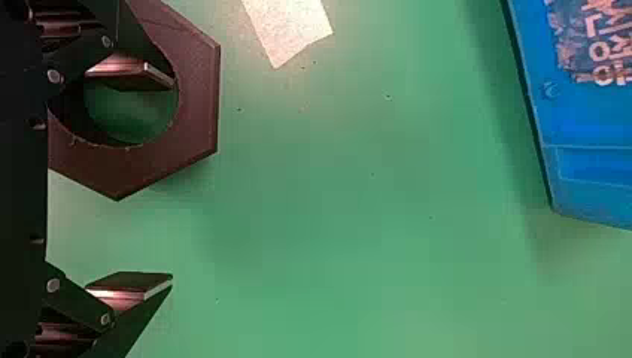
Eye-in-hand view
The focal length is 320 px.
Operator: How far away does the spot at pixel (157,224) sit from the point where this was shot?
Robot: 197mm
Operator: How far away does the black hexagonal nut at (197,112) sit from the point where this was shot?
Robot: 148mm
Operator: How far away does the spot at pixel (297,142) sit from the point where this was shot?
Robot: 220mm
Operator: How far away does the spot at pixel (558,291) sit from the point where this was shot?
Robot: 337mm
